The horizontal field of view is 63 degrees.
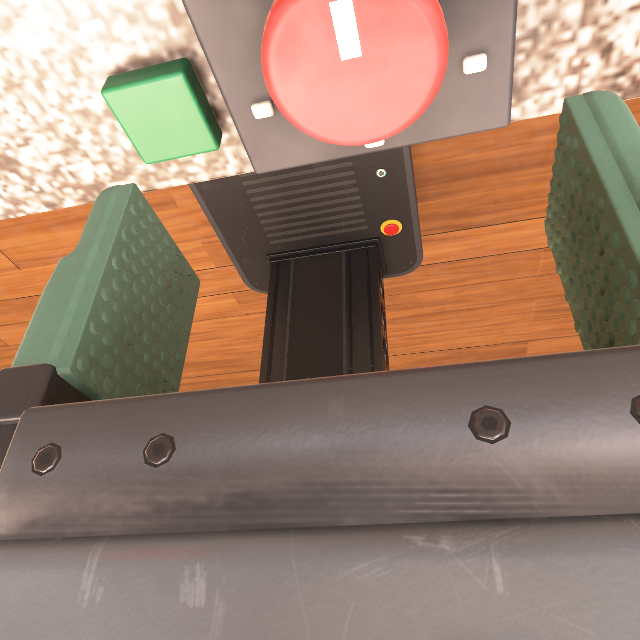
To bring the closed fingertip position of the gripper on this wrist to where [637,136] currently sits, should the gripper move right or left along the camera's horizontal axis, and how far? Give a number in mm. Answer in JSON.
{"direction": "right", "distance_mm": 50}

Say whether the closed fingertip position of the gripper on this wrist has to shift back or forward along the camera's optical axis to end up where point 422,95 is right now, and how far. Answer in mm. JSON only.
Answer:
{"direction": "forward", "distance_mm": 32}

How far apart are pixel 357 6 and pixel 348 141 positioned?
0.139 feet

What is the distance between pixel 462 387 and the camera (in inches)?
2.56

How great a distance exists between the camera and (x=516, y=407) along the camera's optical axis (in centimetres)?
6.2

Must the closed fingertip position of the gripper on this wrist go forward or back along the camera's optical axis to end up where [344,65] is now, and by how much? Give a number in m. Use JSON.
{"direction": "forward", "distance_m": 0.025}

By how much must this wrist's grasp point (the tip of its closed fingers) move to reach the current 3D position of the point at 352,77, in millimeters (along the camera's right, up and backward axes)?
(3, 45, -28)

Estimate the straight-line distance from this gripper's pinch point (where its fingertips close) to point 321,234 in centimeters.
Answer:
105.8

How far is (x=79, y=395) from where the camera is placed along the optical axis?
99 millimetres

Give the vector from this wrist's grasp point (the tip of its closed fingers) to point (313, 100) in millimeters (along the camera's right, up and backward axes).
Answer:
(-9, 41, -34)

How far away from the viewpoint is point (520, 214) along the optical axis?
144.8 cm

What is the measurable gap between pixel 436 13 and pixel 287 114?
5.2 cm

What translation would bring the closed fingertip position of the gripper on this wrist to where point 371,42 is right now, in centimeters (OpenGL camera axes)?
(0.8, 5.1, -1.9)

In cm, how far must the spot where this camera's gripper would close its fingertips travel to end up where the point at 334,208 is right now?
100.3

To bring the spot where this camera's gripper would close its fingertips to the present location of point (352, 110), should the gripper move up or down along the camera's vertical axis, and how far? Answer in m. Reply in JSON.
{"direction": "up", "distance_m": 0.038}

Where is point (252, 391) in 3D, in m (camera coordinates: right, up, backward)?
(-0.009, -0.010, -0.072)

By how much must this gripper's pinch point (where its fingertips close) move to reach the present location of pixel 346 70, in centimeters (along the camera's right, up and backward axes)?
(0.1, 4.6, -2.6)

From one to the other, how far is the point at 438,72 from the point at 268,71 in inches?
2.00

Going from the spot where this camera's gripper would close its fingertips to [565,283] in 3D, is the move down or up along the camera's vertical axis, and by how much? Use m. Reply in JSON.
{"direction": "down", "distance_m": 0.020}

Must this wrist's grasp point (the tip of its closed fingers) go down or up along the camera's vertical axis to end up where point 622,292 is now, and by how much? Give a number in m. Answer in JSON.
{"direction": "down", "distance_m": 0.024}
